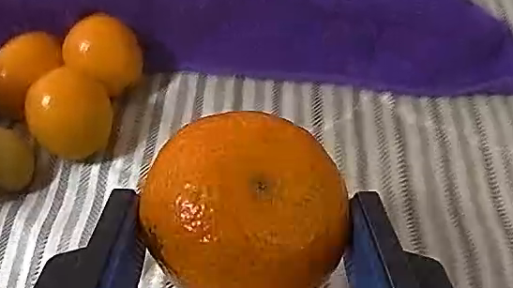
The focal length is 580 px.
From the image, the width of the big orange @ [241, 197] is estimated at 4.0 cm.
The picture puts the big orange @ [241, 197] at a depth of 10.4 cm.
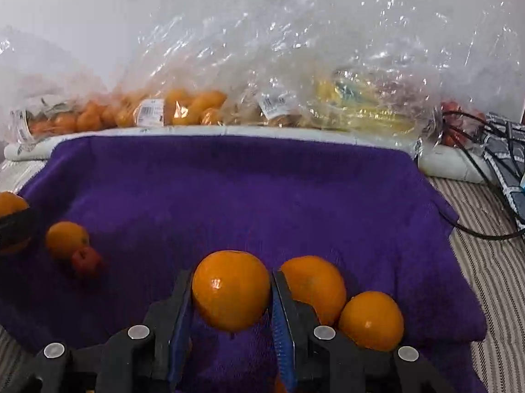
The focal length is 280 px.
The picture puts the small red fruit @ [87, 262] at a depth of 16.9 cm.
